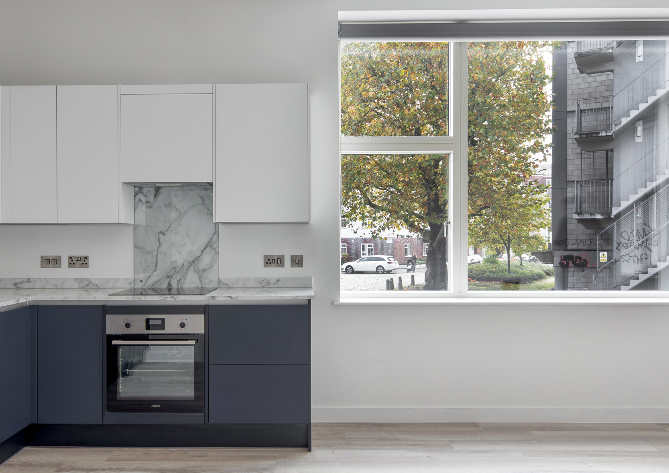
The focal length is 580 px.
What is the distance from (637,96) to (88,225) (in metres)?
3.75

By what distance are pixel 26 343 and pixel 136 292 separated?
0.64 meters

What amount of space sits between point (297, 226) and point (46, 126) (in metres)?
1.63

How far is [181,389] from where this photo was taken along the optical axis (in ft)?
10.3

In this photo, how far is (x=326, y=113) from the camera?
3.65 m

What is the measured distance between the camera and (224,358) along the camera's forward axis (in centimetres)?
314

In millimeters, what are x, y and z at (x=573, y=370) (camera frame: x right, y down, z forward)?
(1493, 836, 3890)

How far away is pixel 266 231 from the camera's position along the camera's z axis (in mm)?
3651

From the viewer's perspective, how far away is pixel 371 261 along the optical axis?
3.96 m

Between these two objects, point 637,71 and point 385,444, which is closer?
point 385,444

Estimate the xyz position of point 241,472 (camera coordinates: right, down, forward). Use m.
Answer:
(-0.47, 1.16, 2.90)

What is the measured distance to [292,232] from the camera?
12.0 ft

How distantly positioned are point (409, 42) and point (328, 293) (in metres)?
1.75

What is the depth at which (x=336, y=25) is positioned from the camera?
3630 mm

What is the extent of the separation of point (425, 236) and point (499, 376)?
99cm

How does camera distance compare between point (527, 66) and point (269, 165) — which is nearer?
point (269, 165)

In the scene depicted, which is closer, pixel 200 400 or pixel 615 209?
pixel 200 400

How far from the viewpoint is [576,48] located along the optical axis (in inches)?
157

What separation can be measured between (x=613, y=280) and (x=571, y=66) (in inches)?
57.6

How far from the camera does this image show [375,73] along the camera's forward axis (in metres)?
3.86

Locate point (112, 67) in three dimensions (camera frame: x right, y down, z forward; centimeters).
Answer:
(-143, -109, 353)
